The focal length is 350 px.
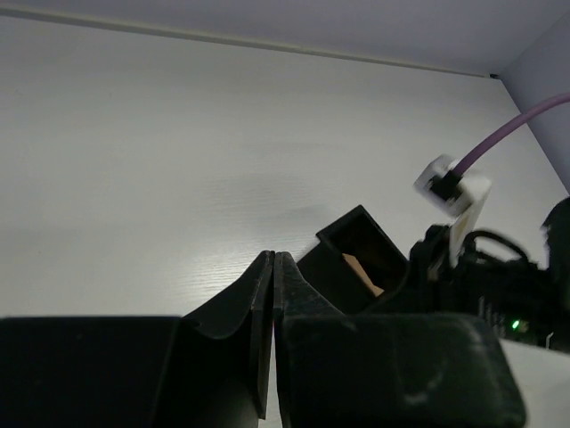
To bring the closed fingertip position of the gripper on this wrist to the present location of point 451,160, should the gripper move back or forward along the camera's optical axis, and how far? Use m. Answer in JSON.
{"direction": "forward", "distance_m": 0.104}

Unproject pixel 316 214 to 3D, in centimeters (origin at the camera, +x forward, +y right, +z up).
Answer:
(49.2, 4.1, 0.6)

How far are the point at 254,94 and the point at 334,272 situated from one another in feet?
1.034

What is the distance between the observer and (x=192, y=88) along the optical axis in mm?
515

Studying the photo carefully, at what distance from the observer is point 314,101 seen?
1.940 feet

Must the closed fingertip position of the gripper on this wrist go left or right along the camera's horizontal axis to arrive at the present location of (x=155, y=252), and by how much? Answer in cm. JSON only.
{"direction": "left", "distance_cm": 14.4}

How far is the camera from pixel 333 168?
540 mm

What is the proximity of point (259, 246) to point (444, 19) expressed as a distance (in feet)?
1.961

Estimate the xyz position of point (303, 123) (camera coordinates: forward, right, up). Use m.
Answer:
(0.559, 0.025, 0.153)

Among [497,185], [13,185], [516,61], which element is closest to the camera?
[13,185]

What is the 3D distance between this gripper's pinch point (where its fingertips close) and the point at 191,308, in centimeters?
26.6

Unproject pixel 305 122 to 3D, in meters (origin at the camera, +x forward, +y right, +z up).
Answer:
(0.561, 0.028, 0.155)

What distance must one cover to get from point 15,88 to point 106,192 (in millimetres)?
176

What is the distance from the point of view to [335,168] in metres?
0.541

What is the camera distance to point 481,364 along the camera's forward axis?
0.031 m

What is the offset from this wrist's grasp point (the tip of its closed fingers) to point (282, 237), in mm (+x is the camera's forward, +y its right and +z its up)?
(309, 0, -8)

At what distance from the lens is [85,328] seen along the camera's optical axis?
0.033 meters

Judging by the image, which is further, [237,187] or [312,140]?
[312,140]

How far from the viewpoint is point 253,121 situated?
526 millimetres

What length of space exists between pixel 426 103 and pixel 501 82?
1.012ft

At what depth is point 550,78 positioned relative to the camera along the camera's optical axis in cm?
76.8

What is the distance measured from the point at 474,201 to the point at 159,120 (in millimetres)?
399

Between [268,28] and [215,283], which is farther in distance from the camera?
[268,28]

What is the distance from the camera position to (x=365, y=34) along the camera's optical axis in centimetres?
67.0

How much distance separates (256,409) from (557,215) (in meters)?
0.201

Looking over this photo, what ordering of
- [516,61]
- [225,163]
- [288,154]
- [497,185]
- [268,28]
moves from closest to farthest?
1. [225,163]
2. [288,154]
3. [268,28]
4. [497,185]
5. [516,61]

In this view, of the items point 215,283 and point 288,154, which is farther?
point 288,154
